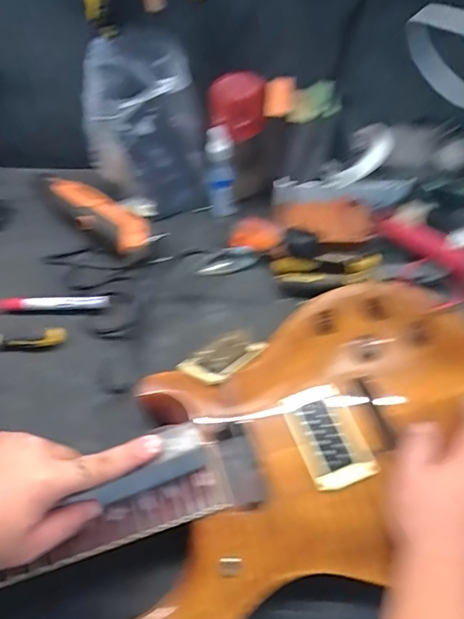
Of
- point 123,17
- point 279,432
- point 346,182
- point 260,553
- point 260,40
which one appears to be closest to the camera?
point 260,553

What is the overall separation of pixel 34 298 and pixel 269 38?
17.29 inches

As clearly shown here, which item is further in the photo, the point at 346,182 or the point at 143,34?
the point at 346,182

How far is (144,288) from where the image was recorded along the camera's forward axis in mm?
560

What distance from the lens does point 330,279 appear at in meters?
0.56

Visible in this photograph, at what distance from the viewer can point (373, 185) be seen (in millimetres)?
602

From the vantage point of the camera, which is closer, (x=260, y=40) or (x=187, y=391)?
(x=187, y=391)

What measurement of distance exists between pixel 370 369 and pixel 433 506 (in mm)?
146

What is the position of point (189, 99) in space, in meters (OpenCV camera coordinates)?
(-0.057, -0.282, 0.593)

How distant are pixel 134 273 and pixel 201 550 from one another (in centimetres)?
34.9

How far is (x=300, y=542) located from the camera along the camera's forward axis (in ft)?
1.27

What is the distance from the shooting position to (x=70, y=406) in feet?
1.66

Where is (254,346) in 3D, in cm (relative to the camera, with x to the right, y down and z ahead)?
(2.6, 4.3, 51.5)

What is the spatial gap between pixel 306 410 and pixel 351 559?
13.1cm

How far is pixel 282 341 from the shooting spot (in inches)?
19.31

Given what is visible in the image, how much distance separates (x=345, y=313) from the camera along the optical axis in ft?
1.64

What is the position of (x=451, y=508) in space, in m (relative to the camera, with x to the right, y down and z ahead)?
(0.178, 0.161, 0.358)

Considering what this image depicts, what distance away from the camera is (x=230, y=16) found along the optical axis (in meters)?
0.52

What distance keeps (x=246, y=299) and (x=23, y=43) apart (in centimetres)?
43.5

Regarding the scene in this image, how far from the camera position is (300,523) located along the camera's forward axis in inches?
15.50

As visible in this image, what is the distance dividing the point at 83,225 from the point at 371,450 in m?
0.46

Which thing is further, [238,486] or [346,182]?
[346,182]

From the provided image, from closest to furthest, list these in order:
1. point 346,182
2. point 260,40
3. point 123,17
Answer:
point 123,17
point 260,40
point 346,182
